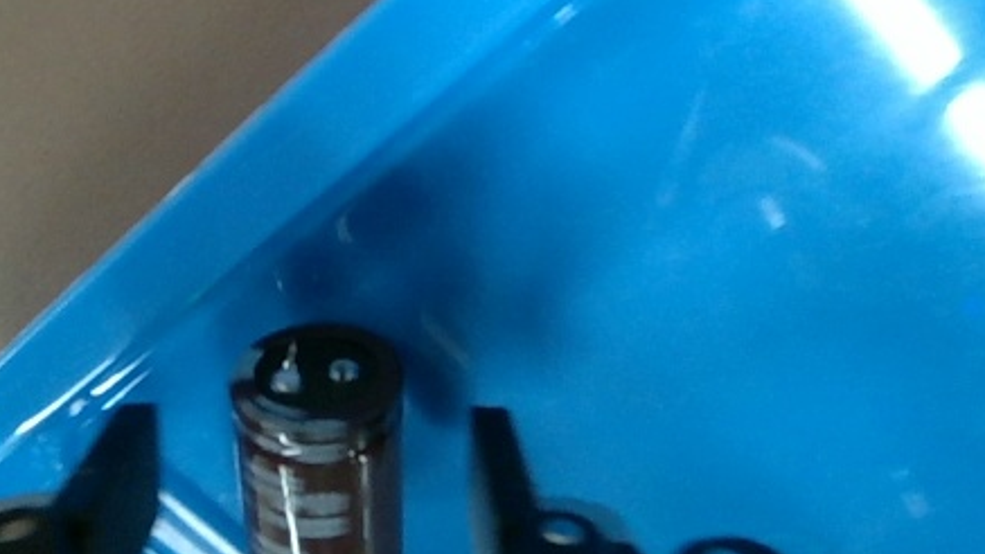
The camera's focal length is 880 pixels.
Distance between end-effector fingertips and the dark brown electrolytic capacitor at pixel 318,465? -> 1.5 inches
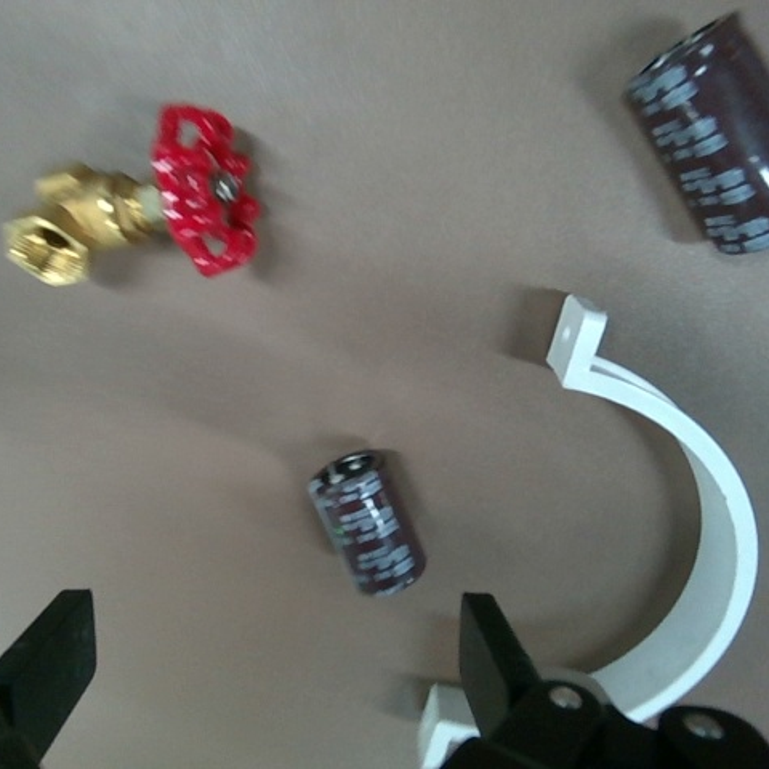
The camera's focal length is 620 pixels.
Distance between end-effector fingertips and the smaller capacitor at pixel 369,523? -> 2.6 inches
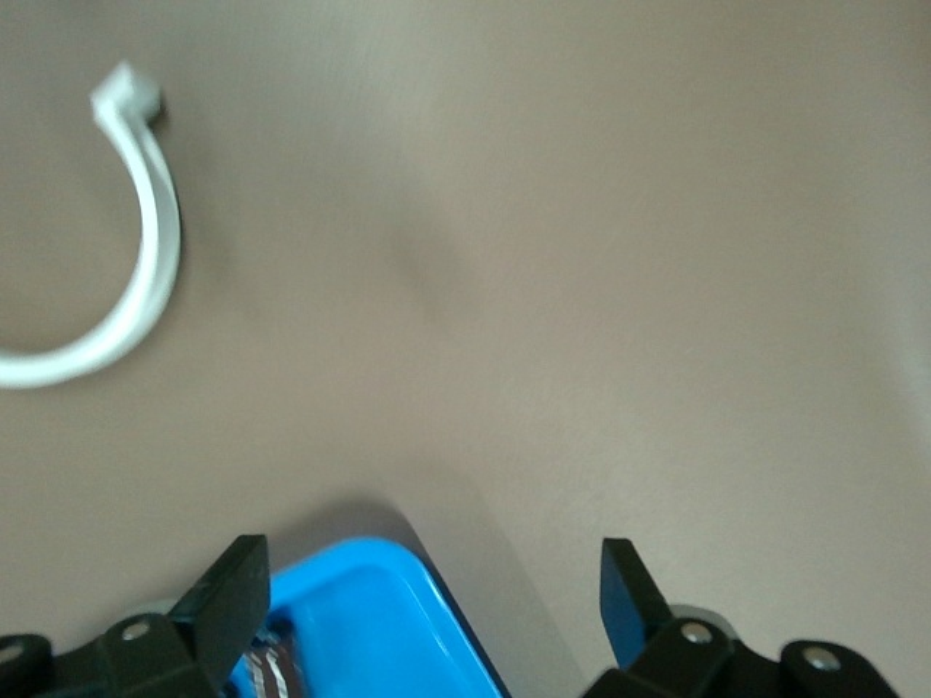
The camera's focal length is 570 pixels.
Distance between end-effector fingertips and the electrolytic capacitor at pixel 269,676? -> 8.4 inches
